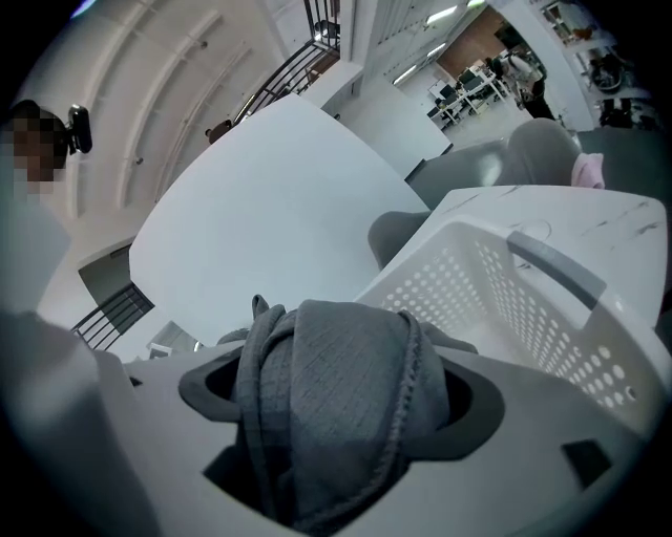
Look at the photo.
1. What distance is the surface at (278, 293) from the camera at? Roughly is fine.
around 1.5 metres
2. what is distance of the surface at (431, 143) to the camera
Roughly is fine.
around 3.0 metres
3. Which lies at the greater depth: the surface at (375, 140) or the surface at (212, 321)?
the surface at (375, 140)
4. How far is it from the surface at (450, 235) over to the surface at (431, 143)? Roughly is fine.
around 4.7 metres
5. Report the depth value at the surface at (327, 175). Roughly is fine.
around 1.2 metres
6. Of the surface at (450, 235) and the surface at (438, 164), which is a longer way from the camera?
the surface at (438, 164)
